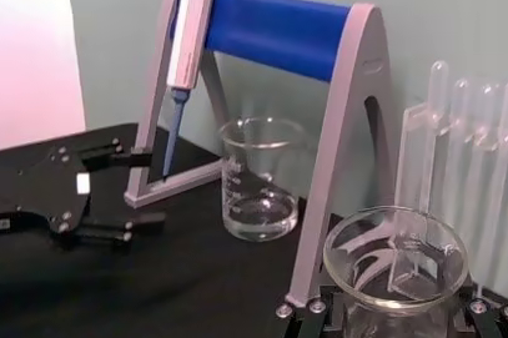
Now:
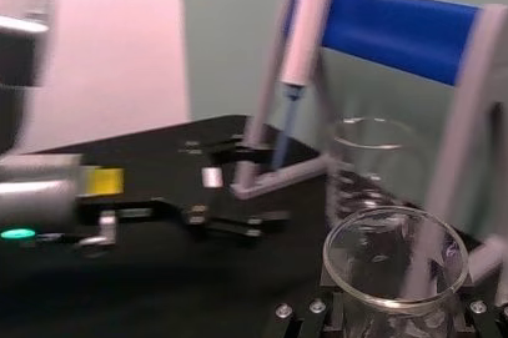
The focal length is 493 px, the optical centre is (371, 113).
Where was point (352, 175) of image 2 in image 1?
[242, 175]
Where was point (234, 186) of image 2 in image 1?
[127, 195]
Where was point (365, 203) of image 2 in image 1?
[262, 203]
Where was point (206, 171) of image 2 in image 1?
[79, 178]
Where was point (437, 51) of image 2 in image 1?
[314, 50]
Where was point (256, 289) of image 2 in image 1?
[143, 295]
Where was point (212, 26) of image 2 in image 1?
[102, 32]
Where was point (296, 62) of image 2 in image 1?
[180, 65]
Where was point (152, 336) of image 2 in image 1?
out of view
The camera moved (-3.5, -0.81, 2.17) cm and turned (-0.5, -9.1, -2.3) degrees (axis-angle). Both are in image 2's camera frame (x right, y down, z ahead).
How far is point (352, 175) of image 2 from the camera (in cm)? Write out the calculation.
Match in image 1: (242, 175)
Lens distortion: small
Without the rotation = (242, 175) rotated by (0.5, 9.1, 2.3) degrees = (321, 165)
Disparity in x = 321 - 352 = -31 px
Pixels from centre = 321 - 371 = -50 px
Depth = (focal length * move right - pixels from centre * move ahead) / disparity = (493 * (-3.5) - (-50) * 2.17) / (-31) = (-1725.5 - (-108.5)) / (-31) = -1617 / (-31) = 52.2 cm
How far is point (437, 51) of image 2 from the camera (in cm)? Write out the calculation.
Match in image 1: (314, 50)
Lens distortion: small
Without the rotation = (314, 50) rotated by (0.5, 9.1, 2.3) degrees = (395, 45)
Disparity in x = 395 - 437 = -42 px
Pixels from centre = 395 - 371 = 24 px
Depth = (focal length * move right - pixels from centre * move ahead) / disparity = (493 * (-3.5) - 24 * 2.17) / (-42) = (-1725.5 - 52.08) / (-42) = -1777.58 / (-42) = 42.3 cm
